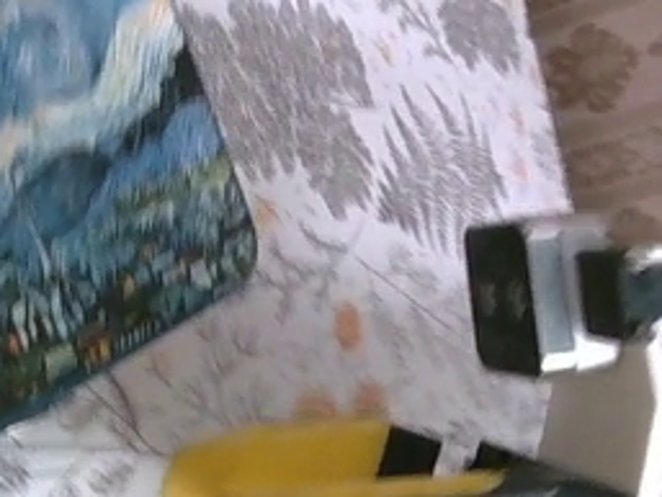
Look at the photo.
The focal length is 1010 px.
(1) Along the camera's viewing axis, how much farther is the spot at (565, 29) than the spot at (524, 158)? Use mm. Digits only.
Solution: 108
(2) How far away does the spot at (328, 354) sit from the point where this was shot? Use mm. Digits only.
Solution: 417
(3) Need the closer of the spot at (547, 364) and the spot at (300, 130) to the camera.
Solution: spot at (547, 364)
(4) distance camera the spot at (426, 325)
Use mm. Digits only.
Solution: 492
